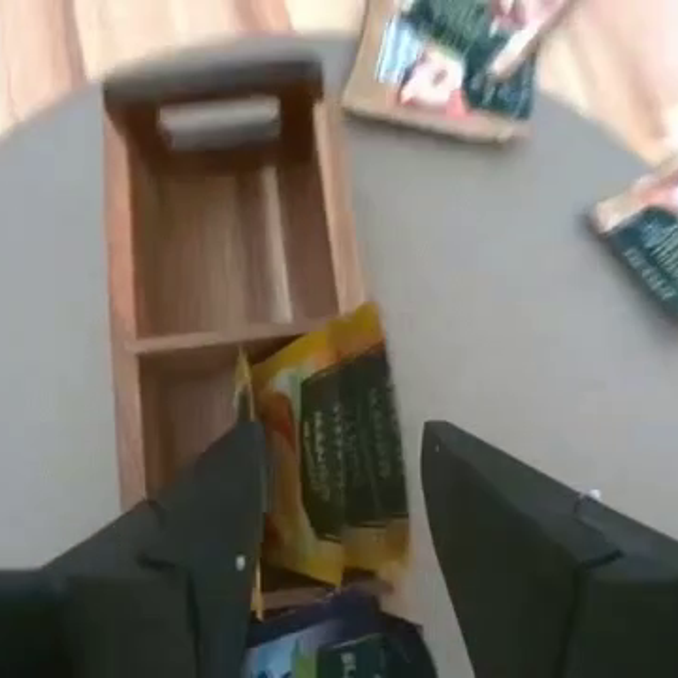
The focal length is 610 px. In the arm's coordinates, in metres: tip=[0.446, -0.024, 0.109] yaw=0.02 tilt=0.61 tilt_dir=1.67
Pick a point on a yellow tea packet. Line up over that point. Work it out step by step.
Yellow tea packet: pixel (334, 452)
Spot straight below the gripper: (342, 461)
Offset right in the image ≈ -0.002 m
Offset up in the image ≈ 0.002 m
Image right, in the arm's axes = (cos(yaw), sin(yaw)) = (cos(0.02), sin(0.02)) = (1.000, 0.020)
Image up, in the arm's axes = (-sin(yaw), cos(yaw)) = (-0.020, 1.000)
Move = offset right · image right + offset up · image up = -0.002 · (1.000, 0.020) + 0.002 · (-0.020, 1.000) = (-0.002, 0.002) m
New position = tip + move = (0.446, -0.024) + (-0.002, 0.002) = (0.444, -0.022) m
Distance to move = √((-0.002)² + 0.002²) = 0.003 m
Lined up already (within 0.02 m)? 0.003 < 0.02, so yes
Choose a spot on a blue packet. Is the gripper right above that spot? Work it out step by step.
Blue packet: pixel (324, 650)
Spot straight below the gripper: (342, 461)
Offset right in the image ≈ -0.005 m
Offset up in the image ≈ -0.047 m
Image right, in the arm's axes = (cos(yaw), sin(yaw)) = (cos(0.02), sin(0.02)) = (1.000, 0.020)
Image up, in the arm's axes = (-sin(yaw), cos(yaw)) = (-0.020, 1.000)
Move = offset right · image right + offset up · image up = -0.005 · (1.000, 0.020) + (-0.047) · (-0.020, 1.000) = (-0.004, -0.047) m
New position = tip + move = (0.446, -0.024) + (-0.004, -0.047) = (0.442, -0.071) m
Distance to move = √((-0.004)² + (-0.047)²) = 0.047 m
Lined up (within 0.02 m)? 0.047 ≥ 0.02, so no
